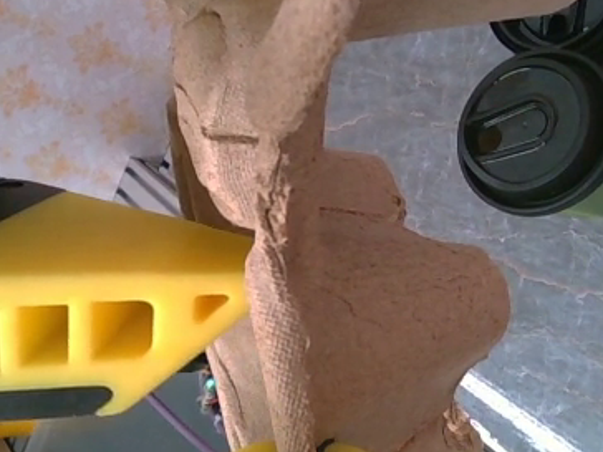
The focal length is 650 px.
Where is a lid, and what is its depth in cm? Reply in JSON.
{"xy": [542, 125], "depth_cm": 32.6}
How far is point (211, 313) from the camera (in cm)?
10.8
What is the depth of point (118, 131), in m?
0.78
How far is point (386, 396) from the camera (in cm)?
9.8
